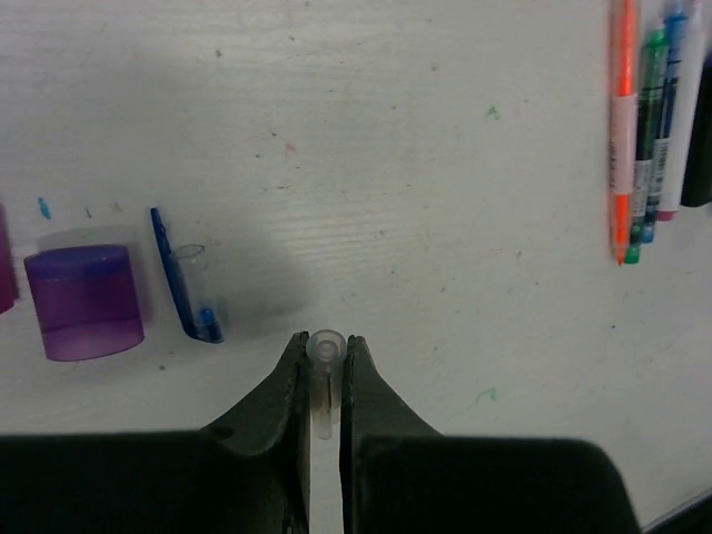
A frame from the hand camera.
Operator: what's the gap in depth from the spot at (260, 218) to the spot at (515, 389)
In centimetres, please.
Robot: About 9.7 cm
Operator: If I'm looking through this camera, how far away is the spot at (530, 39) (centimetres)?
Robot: About 16.9 cm
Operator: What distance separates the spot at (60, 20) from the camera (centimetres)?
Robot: About 10.9 cm
